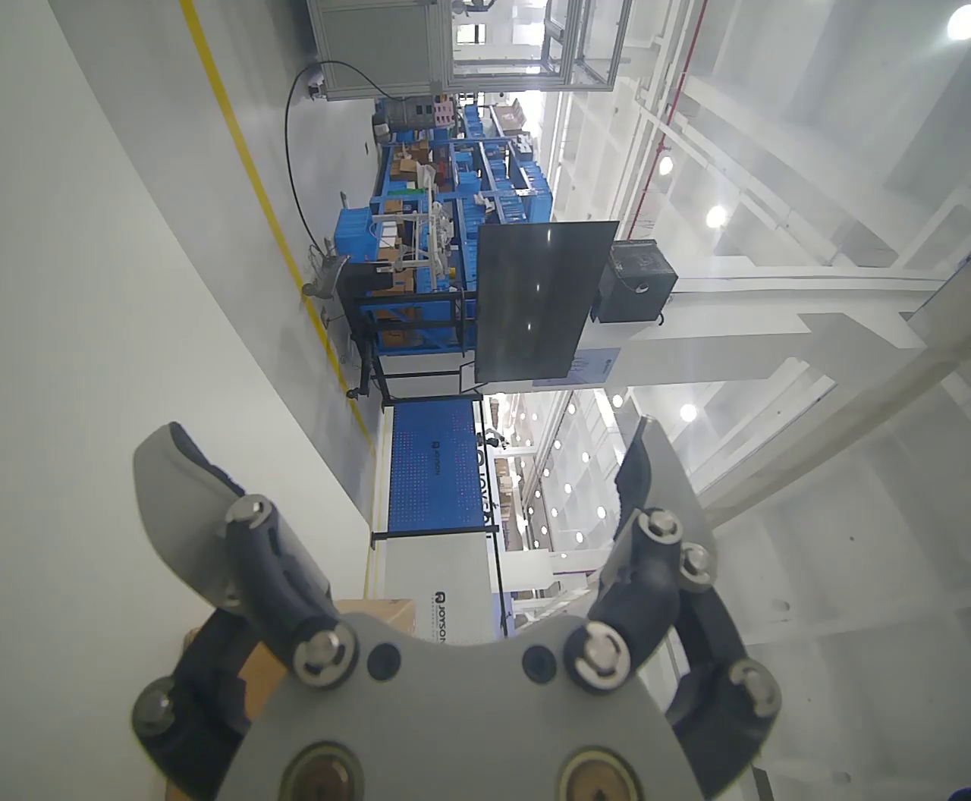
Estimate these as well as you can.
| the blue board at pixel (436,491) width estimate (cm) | 86 |
